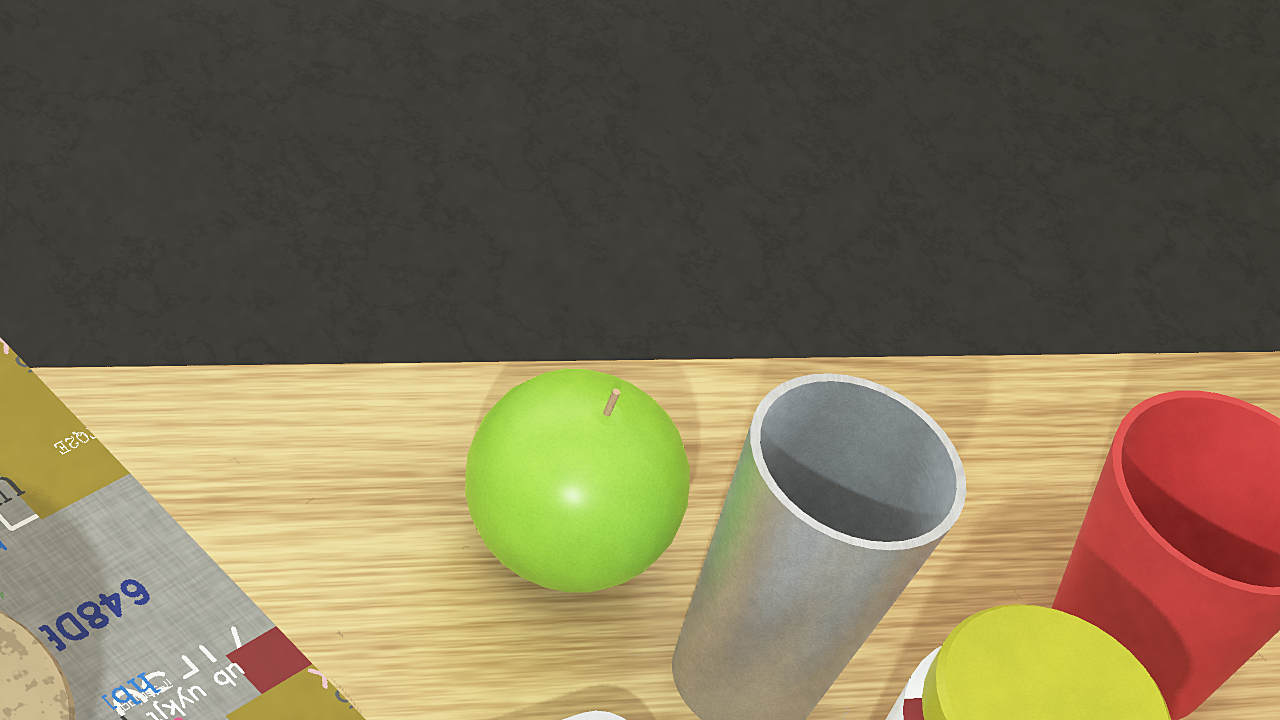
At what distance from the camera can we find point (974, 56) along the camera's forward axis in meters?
2.85

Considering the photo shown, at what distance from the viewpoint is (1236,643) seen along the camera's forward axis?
3.424 ft

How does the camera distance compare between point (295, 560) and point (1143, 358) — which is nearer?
point (295, 560)

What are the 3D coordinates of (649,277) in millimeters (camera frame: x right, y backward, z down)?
(7, -2545, -64)

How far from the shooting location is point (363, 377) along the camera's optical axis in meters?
1.08

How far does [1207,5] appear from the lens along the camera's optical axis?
3003 mm

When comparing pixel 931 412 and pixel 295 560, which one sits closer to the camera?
pixel 295 560

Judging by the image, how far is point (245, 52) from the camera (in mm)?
2580

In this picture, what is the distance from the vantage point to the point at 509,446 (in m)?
1.01

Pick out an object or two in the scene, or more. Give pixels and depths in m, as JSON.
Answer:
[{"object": "cup", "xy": [1206, 514], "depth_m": 1.097}]

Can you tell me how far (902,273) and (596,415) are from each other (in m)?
1.64

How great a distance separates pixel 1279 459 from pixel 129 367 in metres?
0.37

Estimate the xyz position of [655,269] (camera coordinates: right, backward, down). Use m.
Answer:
(0.012, -2.553, -0.070)

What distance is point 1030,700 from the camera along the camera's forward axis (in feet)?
3.01

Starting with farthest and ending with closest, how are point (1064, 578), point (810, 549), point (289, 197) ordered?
point (289, 197) → point (1064, 578) → point (810, 549)

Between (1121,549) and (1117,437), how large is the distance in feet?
0.12

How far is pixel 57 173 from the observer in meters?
2.43

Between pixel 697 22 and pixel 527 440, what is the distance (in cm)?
178.9
